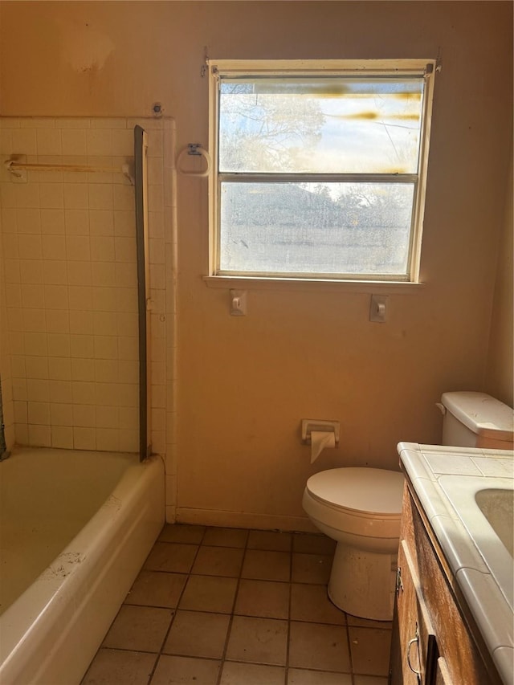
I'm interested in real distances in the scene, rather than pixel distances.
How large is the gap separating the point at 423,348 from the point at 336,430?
0.53m

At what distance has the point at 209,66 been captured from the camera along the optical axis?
1.92 m

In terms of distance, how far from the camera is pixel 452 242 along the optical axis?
1936 millimetres

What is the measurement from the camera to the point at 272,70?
77.1 inches

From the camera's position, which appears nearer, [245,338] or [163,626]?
[163,626]

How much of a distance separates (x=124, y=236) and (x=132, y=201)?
153mm

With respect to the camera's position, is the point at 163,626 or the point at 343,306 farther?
the point at 343,306

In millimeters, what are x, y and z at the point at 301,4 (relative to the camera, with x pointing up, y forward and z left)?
(1334, 1840, -176)

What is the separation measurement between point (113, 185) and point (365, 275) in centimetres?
117

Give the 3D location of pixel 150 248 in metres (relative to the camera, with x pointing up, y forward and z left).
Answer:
(0.41, 2.06, 0.47)

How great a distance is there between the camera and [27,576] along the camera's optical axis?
5.90ft

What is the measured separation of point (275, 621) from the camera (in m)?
1.71

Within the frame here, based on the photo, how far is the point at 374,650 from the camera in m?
1.59

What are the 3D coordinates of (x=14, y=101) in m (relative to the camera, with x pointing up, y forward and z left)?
(1.04, 2.00, 1.04)

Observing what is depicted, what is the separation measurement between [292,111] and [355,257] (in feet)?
2.22

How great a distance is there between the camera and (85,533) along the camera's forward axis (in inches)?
61.2

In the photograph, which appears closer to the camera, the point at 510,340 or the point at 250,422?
the point at 510,340

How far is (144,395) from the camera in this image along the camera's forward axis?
210cm

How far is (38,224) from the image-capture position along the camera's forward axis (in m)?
2.09

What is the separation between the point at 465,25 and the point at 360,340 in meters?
1.29

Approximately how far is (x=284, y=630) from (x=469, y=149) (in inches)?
77.4
